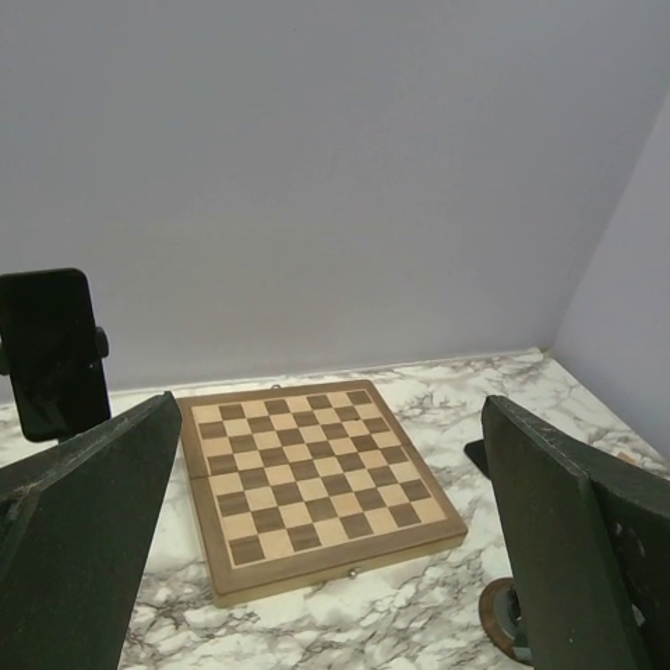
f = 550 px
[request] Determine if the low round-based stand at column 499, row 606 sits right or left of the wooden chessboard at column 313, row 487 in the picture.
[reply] Right.
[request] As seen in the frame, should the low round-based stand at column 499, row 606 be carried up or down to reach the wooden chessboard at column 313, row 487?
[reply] Up.
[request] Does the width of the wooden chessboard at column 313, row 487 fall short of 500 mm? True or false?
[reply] True.
